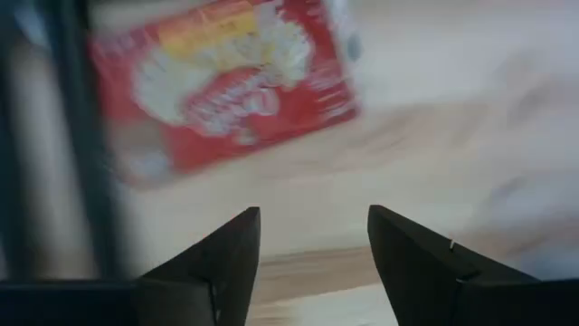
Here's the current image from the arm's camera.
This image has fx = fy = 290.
What move in the plane at right angles to the fingers makes the tool tip face the red packet at column 222, row 86 head-on?

Left: 2.2 in; up: 1.5 in.

How far forward must the end effector still travel before its fingertips come level with the red packet at column 222, row 86?

4.0 in.

